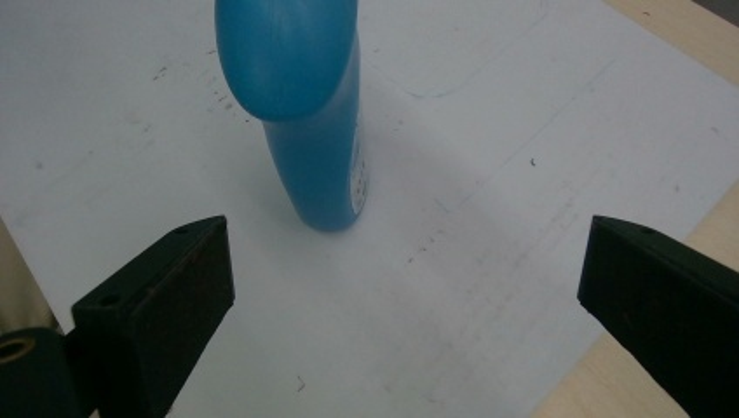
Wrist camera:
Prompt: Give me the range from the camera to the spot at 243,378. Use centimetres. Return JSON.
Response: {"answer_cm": 23.7}

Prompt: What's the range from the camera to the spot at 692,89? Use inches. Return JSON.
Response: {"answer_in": 12.1}

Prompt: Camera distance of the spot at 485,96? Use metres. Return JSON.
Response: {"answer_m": 0.307}

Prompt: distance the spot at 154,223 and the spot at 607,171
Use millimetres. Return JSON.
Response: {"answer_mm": 338}

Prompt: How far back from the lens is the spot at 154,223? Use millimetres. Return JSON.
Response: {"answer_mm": 276}

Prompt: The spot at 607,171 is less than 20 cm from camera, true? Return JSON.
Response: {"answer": false}

